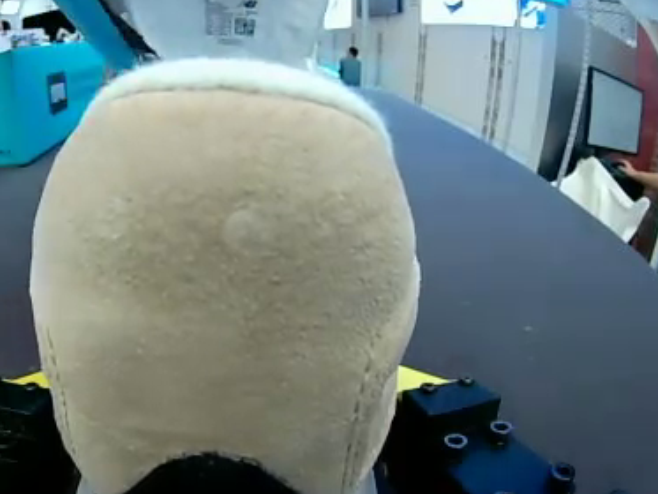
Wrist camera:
Which sits closer to the camera, the surface at (69,202) or the surface at (406,353), in this frame?

The surface at (69,202)

How far is the surface at (503,357) from where the picture was taken?

Around 17.1 centimeters

What's the distance to the surface at (385,32) from the camera position?

Around 522.9 centimeters

Give me the depth of the surface at (397,25).

Around 486.0 centimeters

Does the surface at (96,80) fall at a range of less than 80 centimeters from the camera? (Y/N)

Y

please estimate depth for the surface at (433,37)

Around 419.0 centimeters

